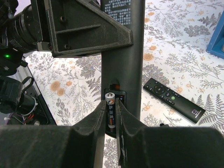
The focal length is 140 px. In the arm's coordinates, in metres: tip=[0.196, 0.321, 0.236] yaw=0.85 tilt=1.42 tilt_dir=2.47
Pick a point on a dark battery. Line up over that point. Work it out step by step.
Dark battery: at (110, 111)
Where the gripper would land: (110, 103)
Gap right in the picture ≈ 0.001 m
Gap up in the picture ≈ -0.011 m
Picture right, in the arm's axes = (cos(yaw), sin(yaw)) = (cos(0.85), sin(0.85)) = (0.660, 0.751)
Picture up, in the arm's axes = (-sin(yaw), cos(yaw)) = (-0.751, 0.660)
Move = gap right × picture right + gap up × picture up = 0.001 × (0.660, 0.751) + (-0.011) × (-0.751, 0.660) = (0.009, -0.007) m
Goal = tip + move = (0.196, 0.321) + (0.009, -0.007) = (0.205, 0.314) m
Length of the move = √(0.009² + (-0.007)²) = 0.011 m
Already lined up (within 0.02 m)? 0.011 < 0.02, so yes
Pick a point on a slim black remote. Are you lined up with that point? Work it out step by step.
Slim black remote: at (174, 99)
Where the gripper would land: (110, 103)
Gap right in the picture ≈ 0.099 m
Gap up in the picture ≈ 0.083 m
Picture right, in the arm's axes = (cos(yaw), sin(yaw)) = (cos(0.85), sin(0.85)) = (0.660, 0.751)
Picture up, in the arm's axes = (-sin(yaw), cos(yaw)) = (-0.751, 0.660)
Move = gap right × picture right + gap up × picture up = 0.099 × (0.660, 0.751) + 0.083 × (-0.751, 0.660) = (0.003, 0.129) m
Goal = tip + move = (0.196, 0.321) + (0.003, 0.129) = (0.199, 0.450) m
Length of the move = √(0.003² + 0.129²) = 0.129 m
Lined up (within 0.02 m)? 0.129 ≥ 0.02, so no
